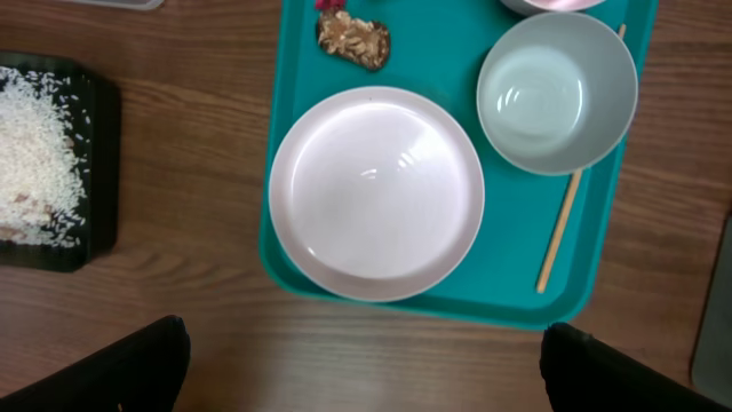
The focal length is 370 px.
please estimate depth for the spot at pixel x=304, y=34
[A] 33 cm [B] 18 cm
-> [A] 33 cm
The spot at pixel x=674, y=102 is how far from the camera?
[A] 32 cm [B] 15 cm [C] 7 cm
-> [A] 32 cm
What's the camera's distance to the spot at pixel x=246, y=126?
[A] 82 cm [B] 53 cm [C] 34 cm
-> [C] 34 cm
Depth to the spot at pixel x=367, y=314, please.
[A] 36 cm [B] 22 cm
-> [A] 36 cm
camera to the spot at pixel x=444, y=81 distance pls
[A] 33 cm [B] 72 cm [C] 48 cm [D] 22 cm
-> [A] 33 cm
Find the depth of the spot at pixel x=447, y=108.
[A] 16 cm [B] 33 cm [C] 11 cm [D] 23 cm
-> [B] 33 cm
